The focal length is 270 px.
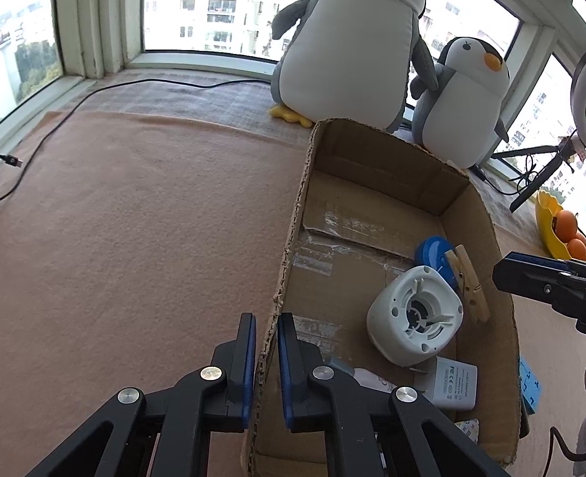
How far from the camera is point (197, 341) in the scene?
148mm

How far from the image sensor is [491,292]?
0.17 meters

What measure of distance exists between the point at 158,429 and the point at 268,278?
13.3 cm

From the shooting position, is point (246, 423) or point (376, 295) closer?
point (246, 423)

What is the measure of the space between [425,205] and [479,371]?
0.572 ft

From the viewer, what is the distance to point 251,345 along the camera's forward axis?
0.09 metres

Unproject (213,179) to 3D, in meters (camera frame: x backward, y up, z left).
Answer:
(-0.228, 0.053, 0.070)

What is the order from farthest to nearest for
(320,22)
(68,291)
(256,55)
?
(256,55)
(320,22)
(68,291)

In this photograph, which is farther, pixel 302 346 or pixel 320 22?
pixel 320 22

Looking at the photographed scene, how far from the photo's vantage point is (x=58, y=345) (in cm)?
11.6

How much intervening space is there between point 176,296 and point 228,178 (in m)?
0.12

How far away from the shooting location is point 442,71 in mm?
275

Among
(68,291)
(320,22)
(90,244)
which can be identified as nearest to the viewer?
(68,291)

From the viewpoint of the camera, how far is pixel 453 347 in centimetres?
18.2

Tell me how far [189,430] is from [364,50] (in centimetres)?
34.0

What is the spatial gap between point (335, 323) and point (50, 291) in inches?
8.16

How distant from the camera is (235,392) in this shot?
71 mm

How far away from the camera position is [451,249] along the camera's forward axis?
215 mm

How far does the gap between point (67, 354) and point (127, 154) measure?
19.6cm

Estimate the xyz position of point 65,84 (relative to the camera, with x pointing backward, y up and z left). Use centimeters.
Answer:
(-27.7, 27.4, 37.6)

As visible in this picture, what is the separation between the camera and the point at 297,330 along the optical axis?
16.3cm

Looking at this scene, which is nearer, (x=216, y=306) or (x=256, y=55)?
(x=216, y=306)

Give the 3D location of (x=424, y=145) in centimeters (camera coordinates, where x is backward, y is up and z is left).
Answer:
(-34.7, 13.7, -19.6)
